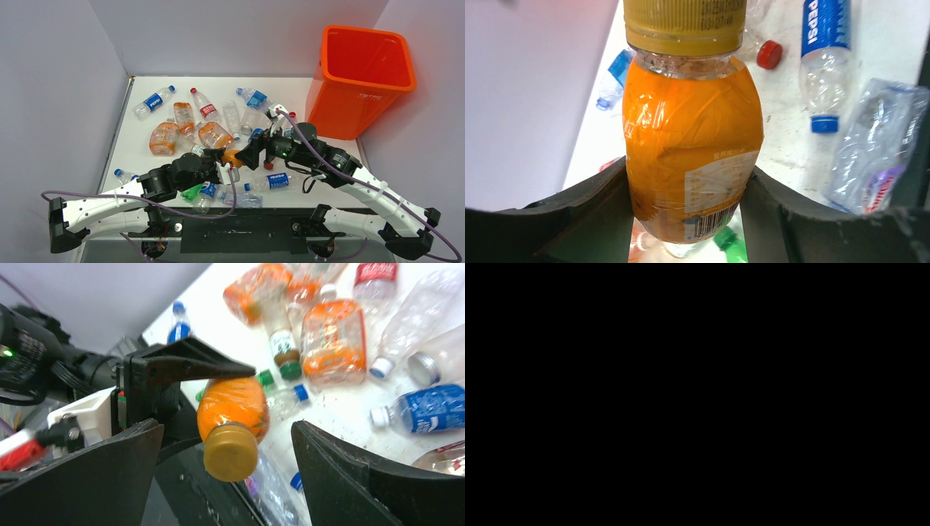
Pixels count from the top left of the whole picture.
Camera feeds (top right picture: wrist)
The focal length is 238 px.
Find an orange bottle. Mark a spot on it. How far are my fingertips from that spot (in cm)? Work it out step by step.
Where the fingertips would meet: at (687, 161), depth ~ 14.9 cm
Orange bottle: at (689, 136), depth ~ 7.8 cm
Ahead = object depth - fingertip depth = 7.8 - 14.9 = -7.1 cm
Right of the fingertips ~ 0.3 cm
Down from the fingertips ~ -1.6 cm
Straight-line distance = sqrt(ahead**2 + right**2 + down**2) = sqrt((-7.1)**2 + 0.3**2 + (-1.6)**2) = 7.3 cm
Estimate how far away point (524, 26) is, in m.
0.55
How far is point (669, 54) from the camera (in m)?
0.07
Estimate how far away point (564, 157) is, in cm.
67.5
